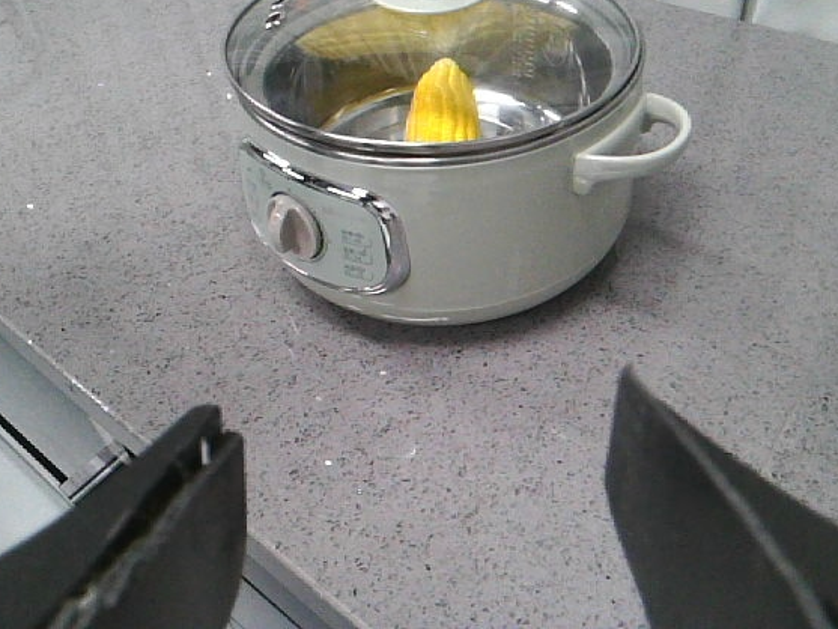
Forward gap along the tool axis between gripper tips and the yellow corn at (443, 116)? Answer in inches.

Roughly 14.3 inches.

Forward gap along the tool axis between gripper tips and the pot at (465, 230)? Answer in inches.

Roughly 10.1 inches.

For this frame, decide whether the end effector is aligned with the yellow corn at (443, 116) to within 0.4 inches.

No.

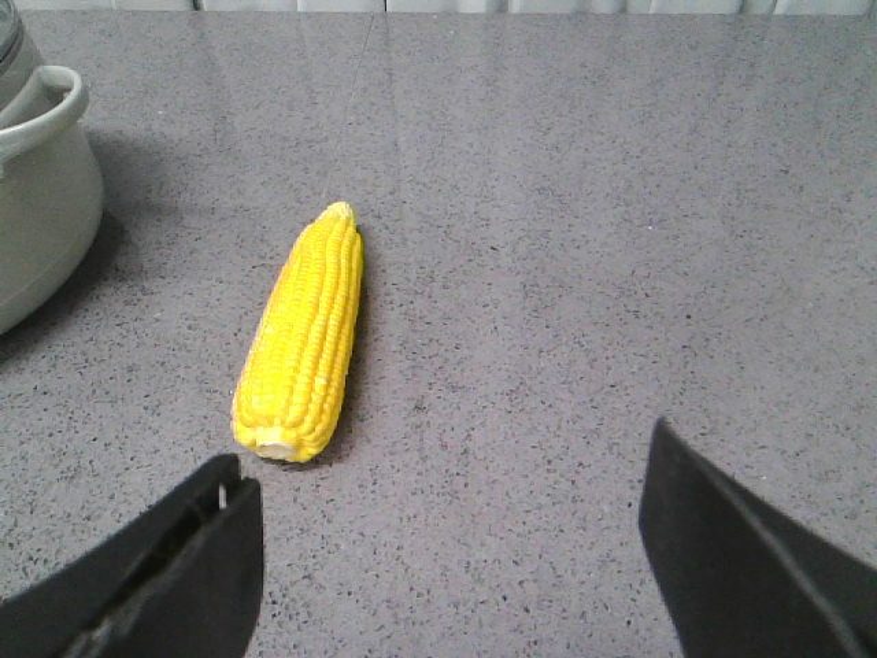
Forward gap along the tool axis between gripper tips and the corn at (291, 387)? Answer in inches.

Roughly 7.2 inches.

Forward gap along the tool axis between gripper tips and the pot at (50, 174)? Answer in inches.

Roughly 10.8 inches.

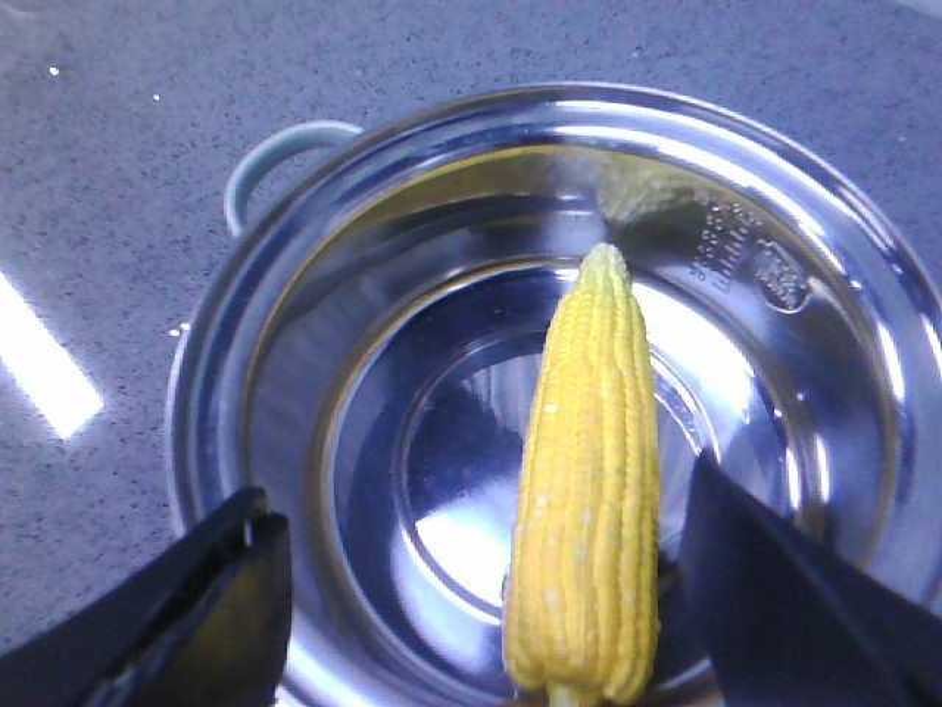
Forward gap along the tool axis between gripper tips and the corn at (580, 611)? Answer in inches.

Roughly 2.1 inches.

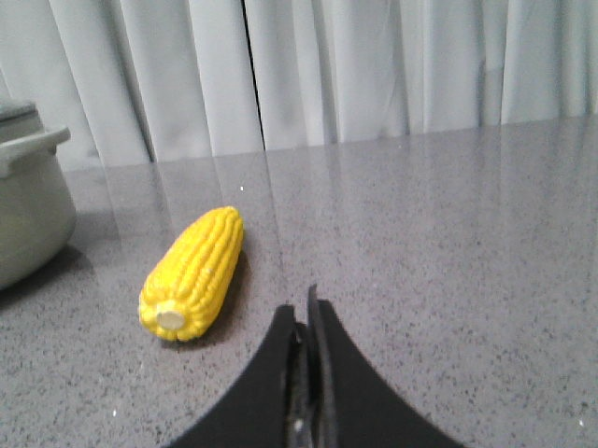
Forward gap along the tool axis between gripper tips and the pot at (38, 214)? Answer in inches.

Roughly 10.5 inches.

